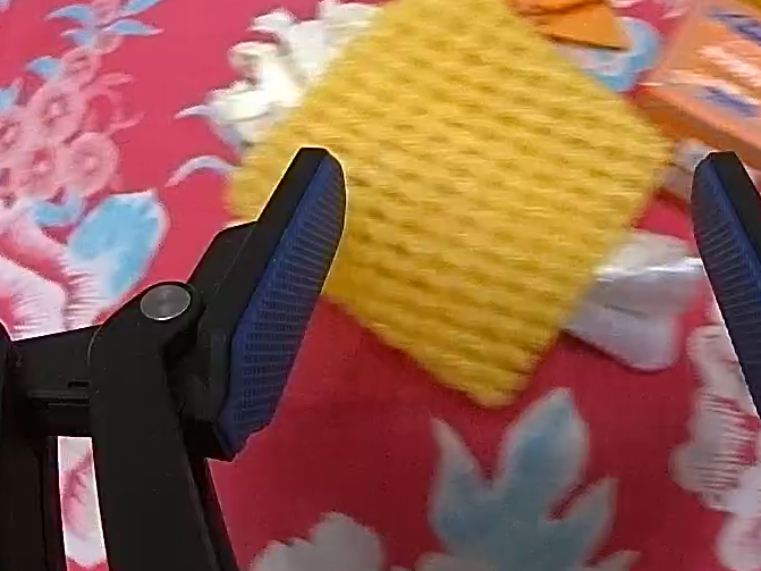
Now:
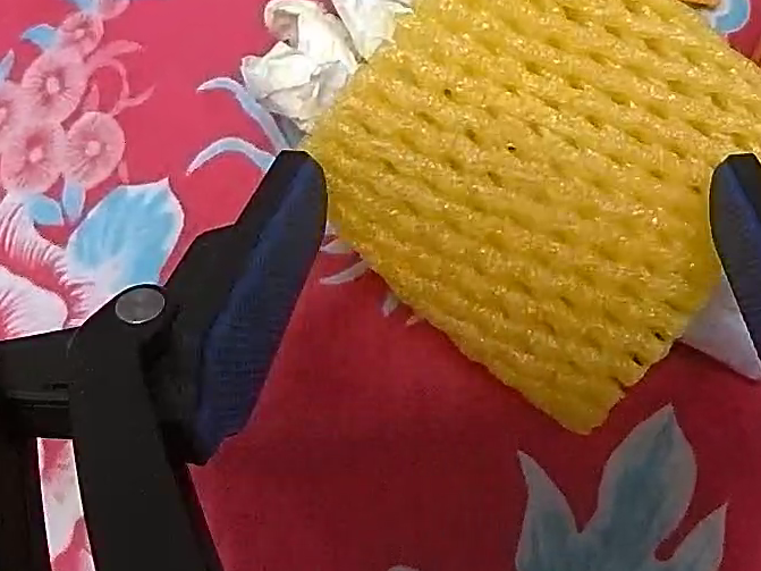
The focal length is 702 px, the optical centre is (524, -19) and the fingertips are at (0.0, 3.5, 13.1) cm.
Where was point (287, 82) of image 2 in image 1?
[245, 113]
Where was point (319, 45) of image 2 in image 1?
[273, 83]
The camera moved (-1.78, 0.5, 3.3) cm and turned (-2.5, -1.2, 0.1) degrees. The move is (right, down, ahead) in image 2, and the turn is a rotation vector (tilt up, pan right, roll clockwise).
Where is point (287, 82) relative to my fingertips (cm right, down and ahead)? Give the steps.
Match in image 1: (245, 113)
Lens distortion: too large to triangulate
Depth ≈ 14.3 cm
Right of the camera ≈ -5.1 cm
Down from the camera ≈ 2.2 cm
Offset = (right, down, depth) − fingertips = (-5.1, 2.2, 14.3) − (0.0, 3.5, 13.1) = (-5.1, -1.3, 1.2) cm
Between the fingers? no
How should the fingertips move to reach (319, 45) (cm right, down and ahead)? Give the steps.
Match in image 1: (273, 83)
Lens distortion: too large to triangulate
Depth ≈ 14.8 cm
Right of the camera ≈ -4.5 cm
Down from the camera ≈ 1.4 cm
Offset = (right, down, depth) − fingertips = (-4.5, 1.4, 14.8) − (0.0, 3.5, 13.1) = (-4.5, -2.1, 1.7) cm
Between the fingers? no
